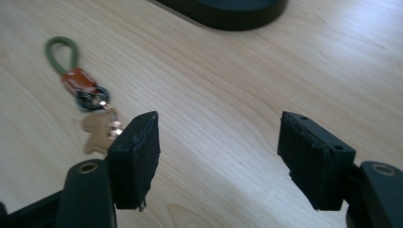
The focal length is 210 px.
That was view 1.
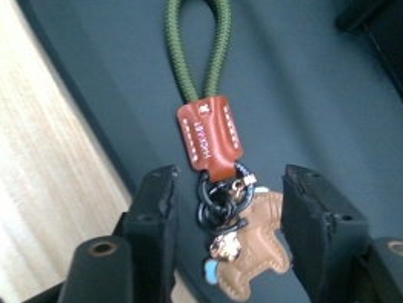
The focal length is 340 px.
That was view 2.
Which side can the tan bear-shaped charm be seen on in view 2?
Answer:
right
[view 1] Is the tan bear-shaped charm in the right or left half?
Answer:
left
